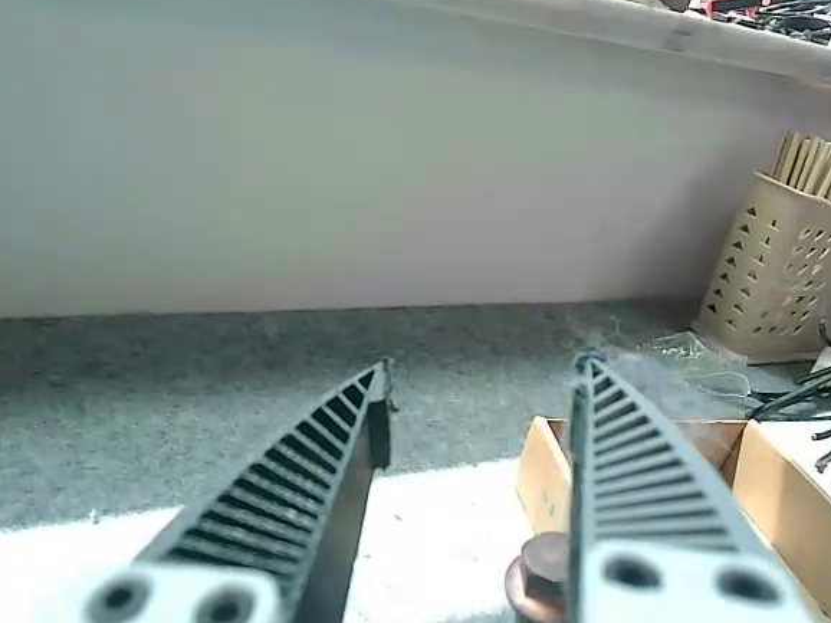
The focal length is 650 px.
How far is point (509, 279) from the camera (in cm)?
58.5
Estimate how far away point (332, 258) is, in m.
0.507
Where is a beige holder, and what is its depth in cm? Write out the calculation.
Position in the image: (801, 256)
Opposite edges: (763, 361), (825, 200)
Apparent size = √((825 - 763)² + (361 - 200)²) = 173 px
Actual size ≈ 15.9 cm
Distance = focal length × actual size / apparent size = 650 × 15.9 / 173 = 59.7 cm
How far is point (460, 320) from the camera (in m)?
0.552
